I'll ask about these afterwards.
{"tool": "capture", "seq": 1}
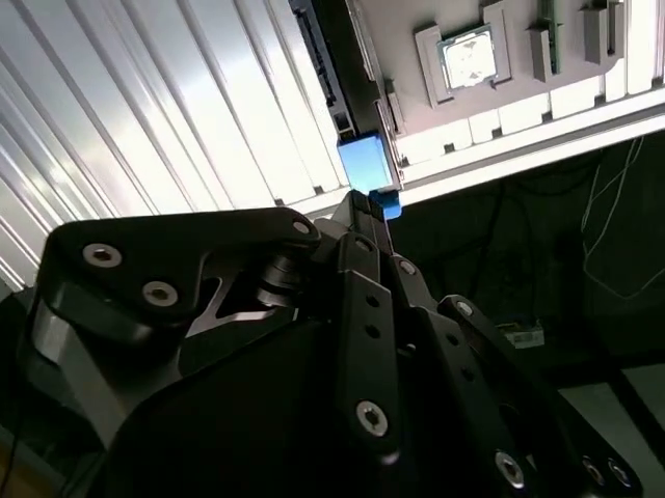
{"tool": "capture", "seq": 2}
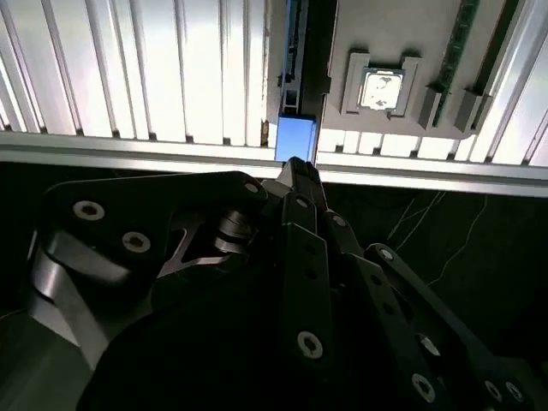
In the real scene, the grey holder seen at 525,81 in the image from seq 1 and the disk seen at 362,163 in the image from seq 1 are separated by 192 mm, point to point.
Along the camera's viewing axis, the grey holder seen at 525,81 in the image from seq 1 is 305 mm out.
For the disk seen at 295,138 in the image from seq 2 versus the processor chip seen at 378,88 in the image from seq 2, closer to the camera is the disk.
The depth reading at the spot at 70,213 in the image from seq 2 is 71 mm.
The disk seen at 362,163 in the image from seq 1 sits 193 mm from the camera.
